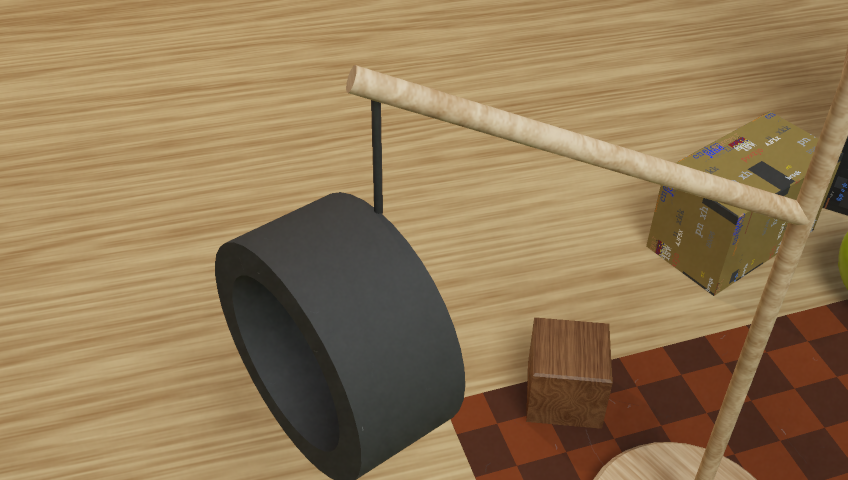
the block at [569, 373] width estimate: 5.0 cm
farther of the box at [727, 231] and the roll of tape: the box
